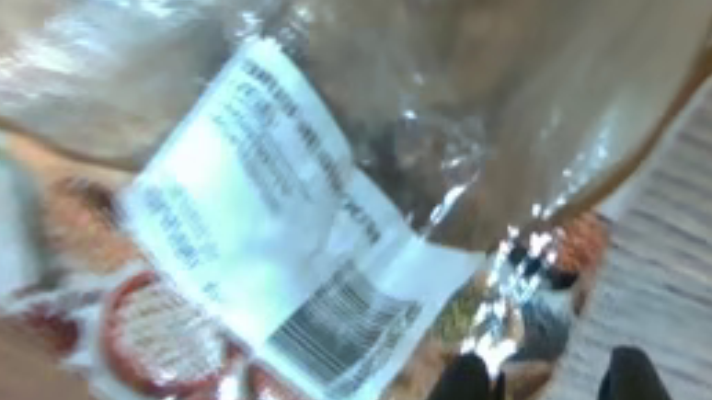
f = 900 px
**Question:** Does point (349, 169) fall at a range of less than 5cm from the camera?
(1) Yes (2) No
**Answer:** 2

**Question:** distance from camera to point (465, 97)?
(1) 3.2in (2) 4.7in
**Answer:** 2

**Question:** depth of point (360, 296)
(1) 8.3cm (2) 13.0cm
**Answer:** 2

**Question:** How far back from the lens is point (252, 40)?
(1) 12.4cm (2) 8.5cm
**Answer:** 1

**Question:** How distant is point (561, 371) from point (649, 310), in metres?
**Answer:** 0.020m

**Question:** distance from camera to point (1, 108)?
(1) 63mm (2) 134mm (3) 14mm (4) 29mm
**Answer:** 2

